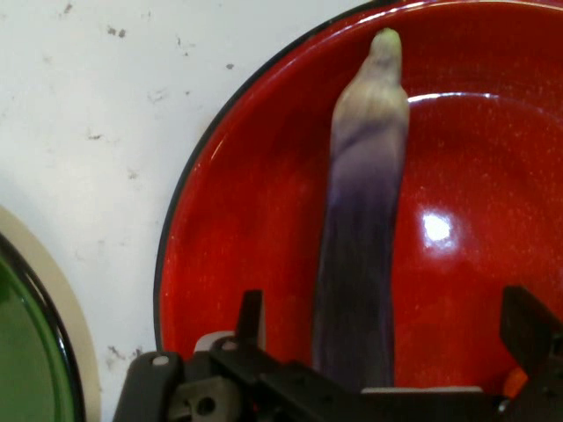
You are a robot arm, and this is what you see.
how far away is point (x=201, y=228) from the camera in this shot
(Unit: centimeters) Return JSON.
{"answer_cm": 22.4}

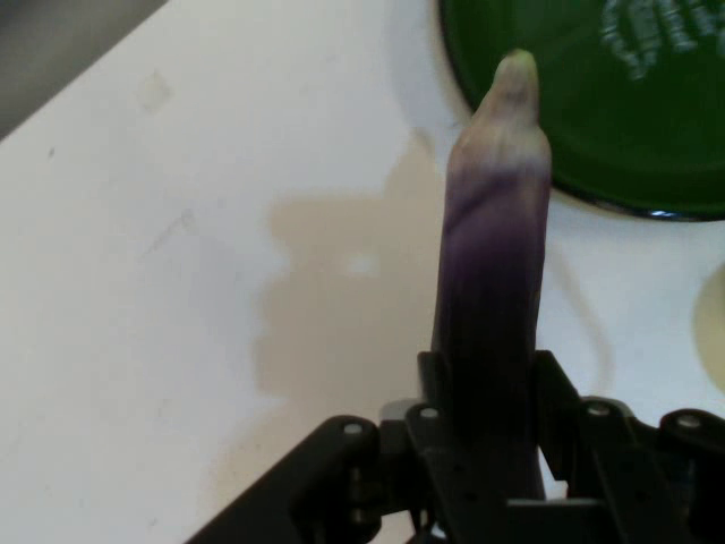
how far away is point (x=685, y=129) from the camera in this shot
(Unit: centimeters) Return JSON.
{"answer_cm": 33.9}

